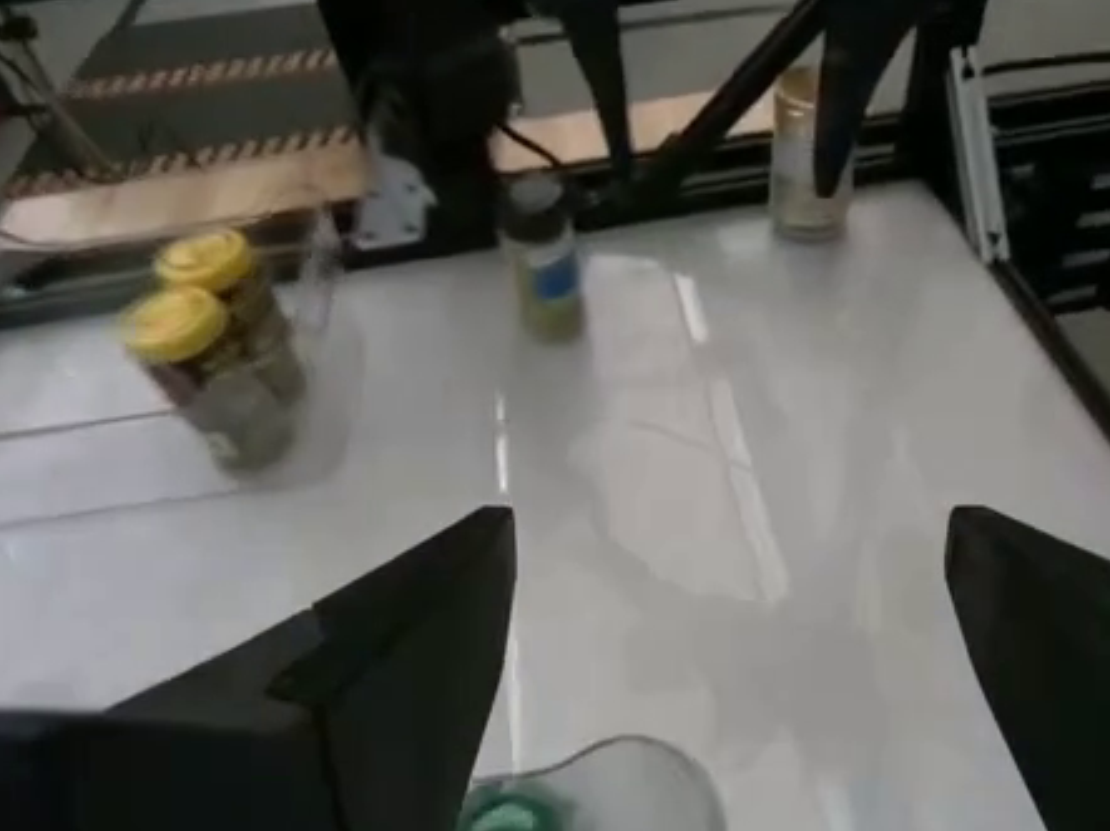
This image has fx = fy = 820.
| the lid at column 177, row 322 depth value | 41.6 cm |
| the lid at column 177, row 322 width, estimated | 5.0 cm |
